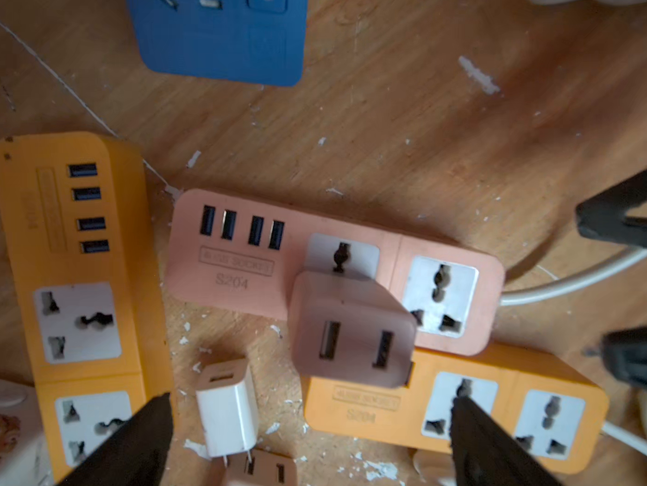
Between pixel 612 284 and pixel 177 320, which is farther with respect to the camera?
pixel 612 284

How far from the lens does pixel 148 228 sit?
6.07 inches

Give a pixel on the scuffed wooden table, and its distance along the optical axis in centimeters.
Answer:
(386,134), 16.7 centimeters

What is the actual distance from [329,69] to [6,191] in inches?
6.03

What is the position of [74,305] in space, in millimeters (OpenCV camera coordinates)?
(-111, 26, 133)

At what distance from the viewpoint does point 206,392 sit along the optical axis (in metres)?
0.15

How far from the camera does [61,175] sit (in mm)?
123

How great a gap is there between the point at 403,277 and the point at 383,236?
0.068 feet

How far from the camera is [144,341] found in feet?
0.48

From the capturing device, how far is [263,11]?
9.7 centimetres

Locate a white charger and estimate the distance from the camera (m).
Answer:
(226, 412), 0.156 m

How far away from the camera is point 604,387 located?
0.21 meters

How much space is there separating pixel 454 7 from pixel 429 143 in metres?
0.06

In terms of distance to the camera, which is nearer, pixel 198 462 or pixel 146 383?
pixel 146 383

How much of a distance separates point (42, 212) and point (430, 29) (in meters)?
0.20

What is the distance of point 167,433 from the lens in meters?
0.09

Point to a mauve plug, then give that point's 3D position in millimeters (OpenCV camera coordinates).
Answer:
(352, 330), at (9, 27, 103)

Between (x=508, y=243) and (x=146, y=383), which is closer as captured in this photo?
(x=146, y=383)

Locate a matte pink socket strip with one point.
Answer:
[242, 253]

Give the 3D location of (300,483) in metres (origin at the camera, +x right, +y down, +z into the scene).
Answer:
(-0.015, 0.140, 0.196)

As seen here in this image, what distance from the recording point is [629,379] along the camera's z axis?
0.296ft
